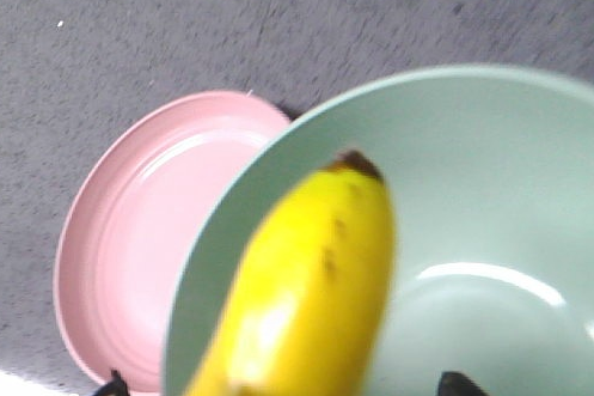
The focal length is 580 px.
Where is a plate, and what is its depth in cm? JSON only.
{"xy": [146, 199], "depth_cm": 41.7}
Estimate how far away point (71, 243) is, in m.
0.41
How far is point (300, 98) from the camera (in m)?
0.39
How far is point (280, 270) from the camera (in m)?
0.13
